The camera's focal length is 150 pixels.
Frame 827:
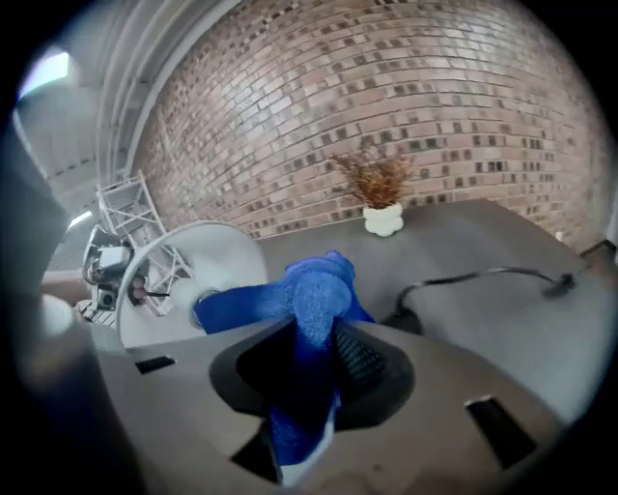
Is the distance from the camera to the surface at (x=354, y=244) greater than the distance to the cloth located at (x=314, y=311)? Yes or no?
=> Yes
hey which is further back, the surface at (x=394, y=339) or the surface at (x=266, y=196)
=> The surface at (x=266, y=196)
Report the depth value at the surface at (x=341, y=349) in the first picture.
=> Approximately 8.8 centimeters
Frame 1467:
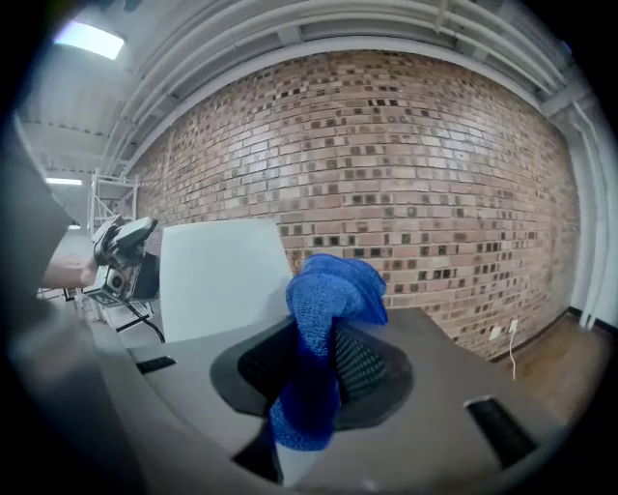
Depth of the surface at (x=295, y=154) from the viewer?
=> Approximately 67.7 centimeters
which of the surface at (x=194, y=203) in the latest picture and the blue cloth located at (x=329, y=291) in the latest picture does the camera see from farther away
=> The surface at (x=194, y=203) in the latest picture
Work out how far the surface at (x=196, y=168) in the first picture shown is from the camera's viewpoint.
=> Approximately 85.9 centimeters
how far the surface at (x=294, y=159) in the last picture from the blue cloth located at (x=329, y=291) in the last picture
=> Approximately 75.4 centimeters
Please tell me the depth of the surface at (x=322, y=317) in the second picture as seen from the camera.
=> Approximately 9.5 centimeters
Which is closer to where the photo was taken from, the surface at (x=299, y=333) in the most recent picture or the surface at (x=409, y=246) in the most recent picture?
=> The surface at (x=299, y=333) in the most recent picture
